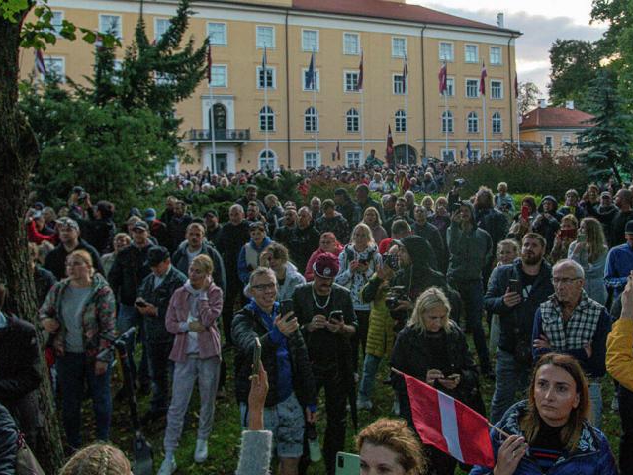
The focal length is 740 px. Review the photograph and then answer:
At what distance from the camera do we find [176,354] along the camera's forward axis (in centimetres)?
655

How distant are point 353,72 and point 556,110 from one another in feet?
79.0

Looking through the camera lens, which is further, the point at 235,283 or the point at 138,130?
the point at 138,130

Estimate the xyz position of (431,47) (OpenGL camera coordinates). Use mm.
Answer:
(9396, 15405, -59503)

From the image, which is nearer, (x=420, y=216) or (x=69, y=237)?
(x=69, y=237)

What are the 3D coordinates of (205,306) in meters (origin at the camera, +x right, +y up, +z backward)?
(-0.96, -0.60, -6.55)

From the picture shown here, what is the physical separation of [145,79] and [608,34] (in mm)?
35094

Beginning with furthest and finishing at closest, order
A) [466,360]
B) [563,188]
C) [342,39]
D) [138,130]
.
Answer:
[342,39] > [563,188] > [138,130] > [466,360]

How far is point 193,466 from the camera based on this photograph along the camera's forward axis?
253 inches

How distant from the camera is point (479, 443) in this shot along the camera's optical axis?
3.19 metres

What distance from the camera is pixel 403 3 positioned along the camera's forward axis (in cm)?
6283

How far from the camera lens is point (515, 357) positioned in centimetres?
586

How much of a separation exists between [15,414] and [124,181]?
10737 millimetres

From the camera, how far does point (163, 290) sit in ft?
23.8

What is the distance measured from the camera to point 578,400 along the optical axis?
331 centimetres

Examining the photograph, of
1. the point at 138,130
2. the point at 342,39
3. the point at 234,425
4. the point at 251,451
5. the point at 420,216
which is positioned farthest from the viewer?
the point at 342,39

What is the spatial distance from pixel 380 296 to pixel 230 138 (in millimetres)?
48522

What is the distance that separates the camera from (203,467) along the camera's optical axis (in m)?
6.40

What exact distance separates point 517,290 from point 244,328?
2274 millimetres

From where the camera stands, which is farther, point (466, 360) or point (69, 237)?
point (69, 237)

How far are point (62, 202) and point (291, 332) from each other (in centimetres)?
1080

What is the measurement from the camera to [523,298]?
6107 millimetres

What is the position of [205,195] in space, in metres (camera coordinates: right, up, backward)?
(-2.53, 0.97, -17.23)
